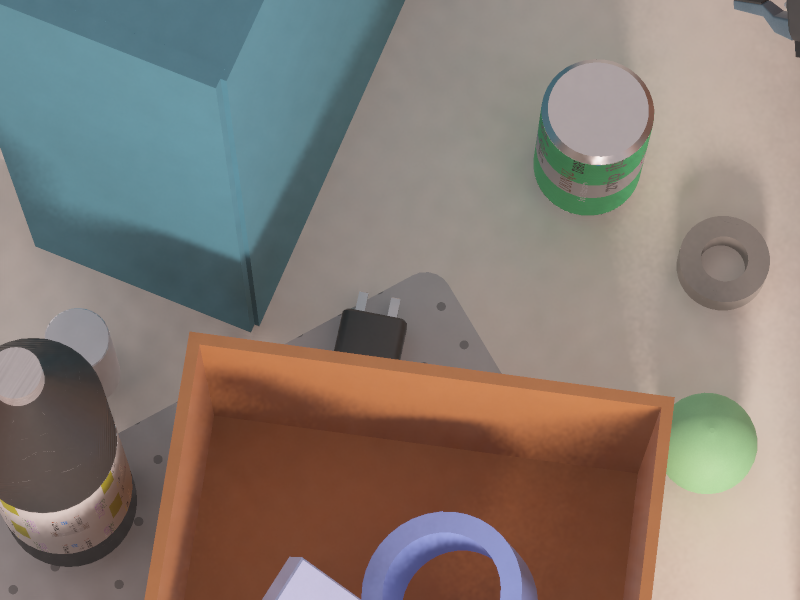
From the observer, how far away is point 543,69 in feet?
6.619

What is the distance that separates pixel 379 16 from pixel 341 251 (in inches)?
6.38

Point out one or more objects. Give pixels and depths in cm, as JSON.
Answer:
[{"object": "can", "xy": [592, 137], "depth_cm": 188.5}, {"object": "ball", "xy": [710, 443], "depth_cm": 187.0}]

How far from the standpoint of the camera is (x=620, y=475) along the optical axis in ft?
6.318

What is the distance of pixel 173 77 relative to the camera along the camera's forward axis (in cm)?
154.2

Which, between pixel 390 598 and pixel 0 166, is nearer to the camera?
pixel 390 598

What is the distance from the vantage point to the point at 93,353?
186.8 centimetres

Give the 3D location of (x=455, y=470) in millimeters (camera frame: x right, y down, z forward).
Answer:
(37, 113, 1926)

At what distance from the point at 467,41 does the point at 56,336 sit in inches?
14.58

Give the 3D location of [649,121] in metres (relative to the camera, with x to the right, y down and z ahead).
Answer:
(0.163, -0.116, 1.890)

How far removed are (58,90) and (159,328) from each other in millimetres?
348

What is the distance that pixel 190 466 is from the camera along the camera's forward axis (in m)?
1.823

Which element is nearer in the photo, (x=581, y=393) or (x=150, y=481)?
(x=581, y=393)

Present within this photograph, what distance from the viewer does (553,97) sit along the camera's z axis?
189.3 cm

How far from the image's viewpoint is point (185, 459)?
1.786 metres

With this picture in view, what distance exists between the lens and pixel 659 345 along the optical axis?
1.958 metres

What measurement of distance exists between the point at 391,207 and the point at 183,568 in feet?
0.974
